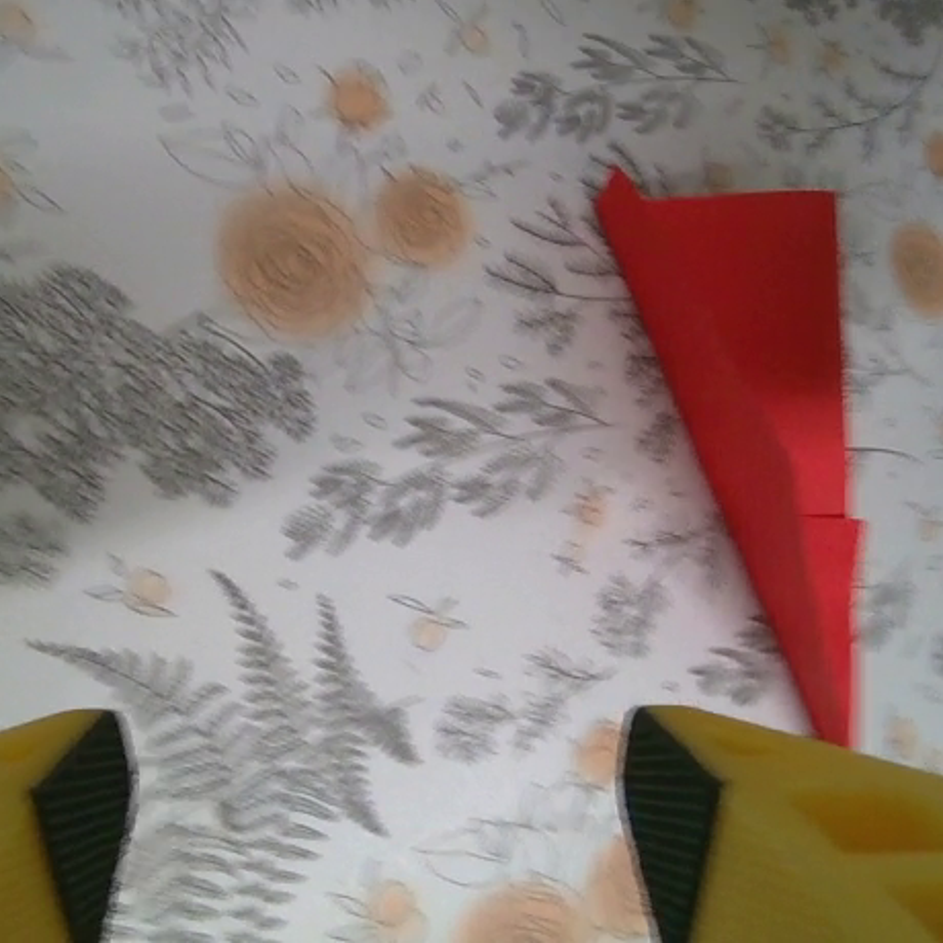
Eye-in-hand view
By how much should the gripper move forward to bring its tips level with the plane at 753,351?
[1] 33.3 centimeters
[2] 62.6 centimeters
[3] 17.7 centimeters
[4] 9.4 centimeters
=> [3]
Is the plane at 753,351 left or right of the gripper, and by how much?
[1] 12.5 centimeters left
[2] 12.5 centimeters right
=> [2]
